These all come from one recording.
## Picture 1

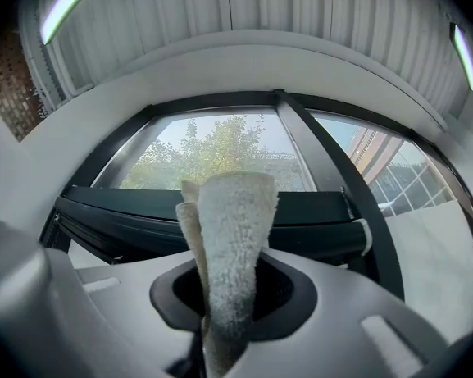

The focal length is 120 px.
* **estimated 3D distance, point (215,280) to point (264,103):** 92.2 centimetres
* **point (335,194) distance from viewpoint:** 15.3 centimetres
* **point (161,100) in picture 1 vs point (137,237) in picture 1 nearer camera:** point (137,237) in picture 1
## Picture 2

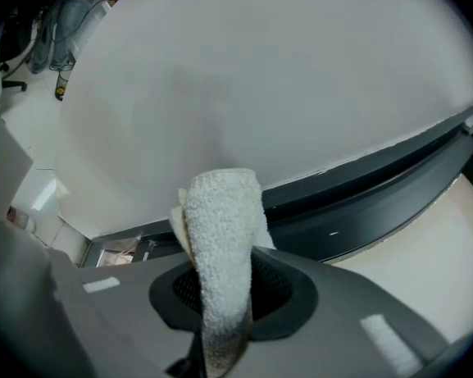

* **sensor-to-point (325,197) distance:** 10.7 centimetres
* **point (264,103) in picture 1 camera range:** 71.5 centimetres
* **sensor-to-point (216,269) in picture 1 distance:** 7.6 centimetres
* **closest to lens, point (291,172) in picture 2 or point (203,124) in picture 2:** point (203,124) in picture 2
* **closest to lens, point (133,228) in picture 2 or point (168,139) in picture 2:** point (168,139) in picture 2
